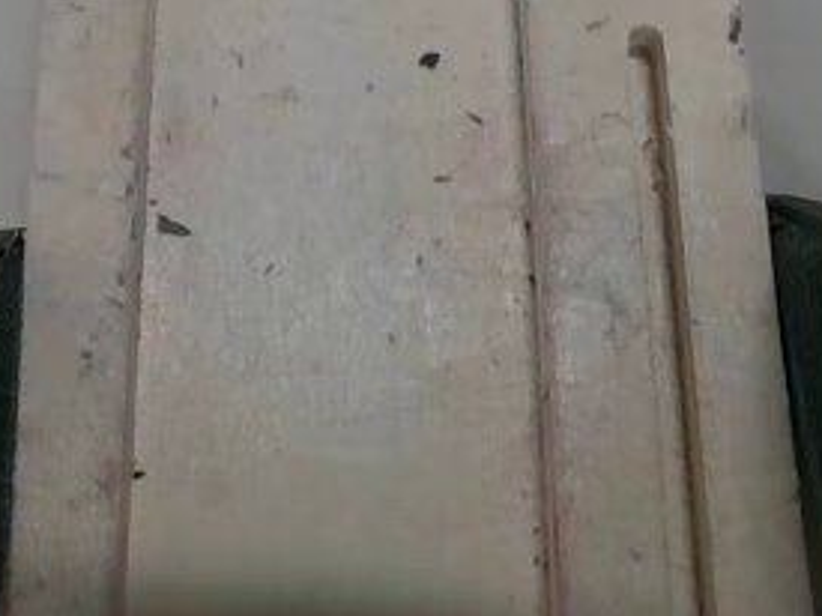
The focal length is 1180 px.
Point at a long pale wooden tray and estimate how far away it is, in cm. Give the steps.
Location: (405, 599)
Endpoints: (25, 318), (772, 318)
Size in pixels = 772 - 25 = 747 px
Real size: about 5.8 cm
Depth = focal length * real size / size in pixels = 1180 * 5.8 / 747 = 9.2 cm
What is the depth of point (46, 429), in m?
0.091
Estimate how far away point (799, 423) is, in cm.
8.5
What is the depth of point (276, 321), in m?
0.094
